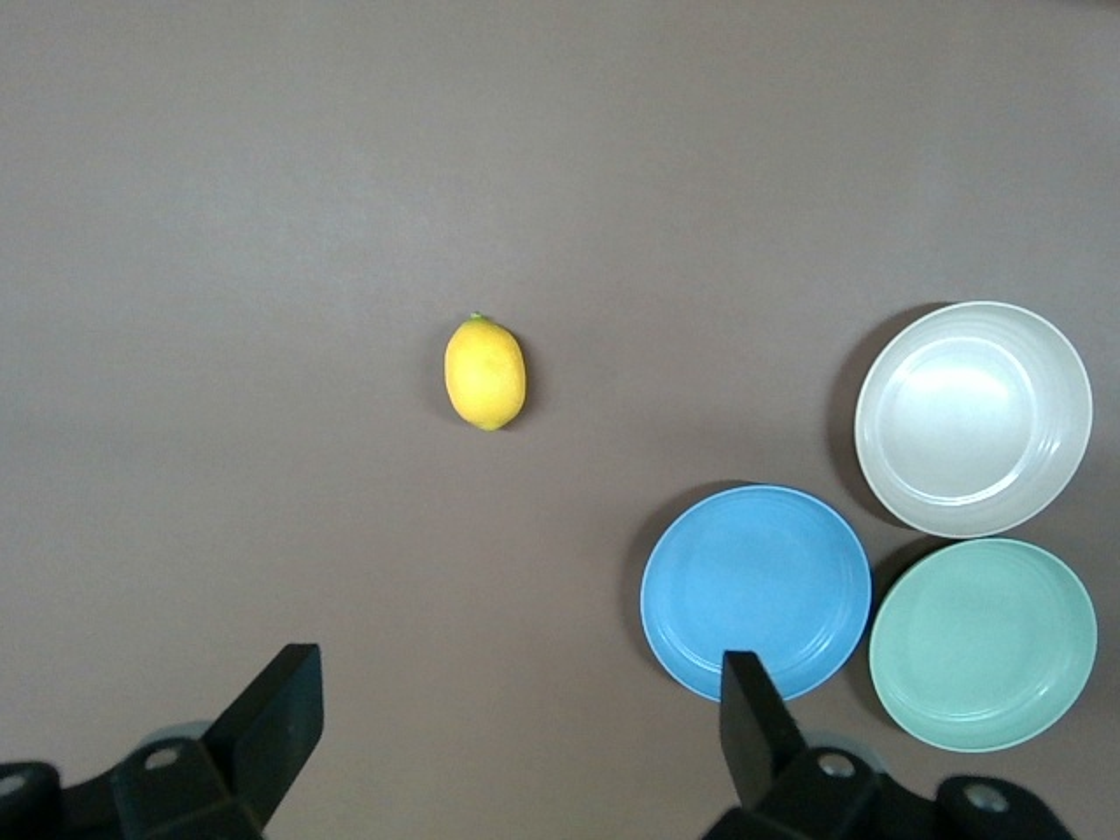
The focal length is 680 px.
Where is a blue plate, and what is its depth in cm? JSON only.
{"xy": [760, 569], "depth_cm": 59.1}
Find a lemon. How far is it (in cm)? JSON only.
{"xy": [483, 363], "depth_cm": 51.7}
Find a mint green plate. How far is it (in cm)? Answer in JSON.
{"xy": [986, 630], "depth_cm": 59.6}
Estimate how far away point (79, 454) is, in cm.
58.4
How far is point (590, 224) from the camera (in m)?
0.559
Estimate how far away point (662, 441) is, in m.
0.583
